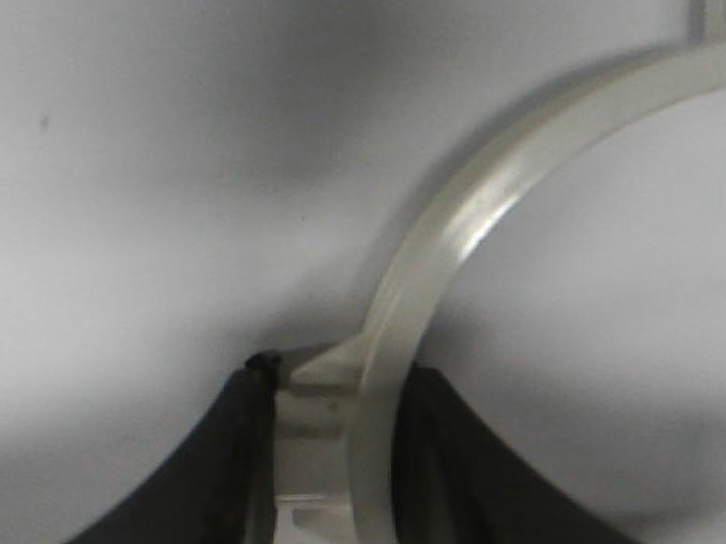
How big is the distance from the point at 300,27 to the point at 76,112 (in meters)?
0.036

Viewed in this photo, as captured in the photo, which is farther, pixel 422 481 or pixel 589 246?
pixel 589 246

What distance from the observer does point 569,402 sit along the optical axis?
0.135 meters

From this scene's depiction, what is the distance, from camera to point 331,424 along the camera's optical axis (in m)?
0.117

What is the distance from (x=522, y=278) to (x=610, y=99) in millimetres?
32

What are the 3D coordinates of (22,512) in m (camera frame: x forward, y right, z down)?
(0.122, -0.055, 0.039)

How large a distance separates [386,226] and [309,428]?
0.112 feet

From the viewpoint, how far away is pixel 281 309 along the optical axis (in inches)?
4.83

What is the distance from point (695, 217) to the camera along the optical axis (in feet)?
0.431

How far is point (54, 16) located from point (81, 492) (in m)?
0.074

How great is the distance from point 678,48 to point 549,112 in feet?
0.087

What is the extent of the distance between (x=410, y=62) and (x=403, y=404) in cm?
5.3

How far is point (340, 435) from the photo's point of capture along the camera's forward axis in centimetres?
11.7

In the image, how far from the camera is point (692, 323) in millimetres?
136

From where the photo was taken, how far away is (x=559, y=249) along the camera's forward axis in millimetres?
128

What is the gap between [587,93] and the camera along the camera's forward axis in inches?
4.49

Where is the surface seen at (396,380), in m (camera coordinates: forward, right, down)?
(0.115, 0.005, 0.016)

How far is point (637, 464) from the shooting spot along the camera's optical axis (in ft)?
0.458

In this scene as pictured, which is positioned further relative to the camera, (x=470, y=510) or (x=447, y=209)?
(x=447, y=209)

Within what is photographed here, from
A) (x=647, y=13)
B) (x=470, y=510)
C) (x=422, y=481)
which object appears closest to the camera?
(x=470, y=510)

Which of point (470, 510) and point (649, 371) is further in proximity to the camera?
point (649, 371)

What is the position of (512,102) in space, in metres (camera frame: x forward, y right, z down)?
(0.122, 0.024, -0.027)

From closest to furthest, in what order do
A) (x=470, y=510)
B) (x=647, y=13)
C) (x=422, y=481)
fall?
(x=470, y=510), (x=422, y=481), (x=647, y=13)
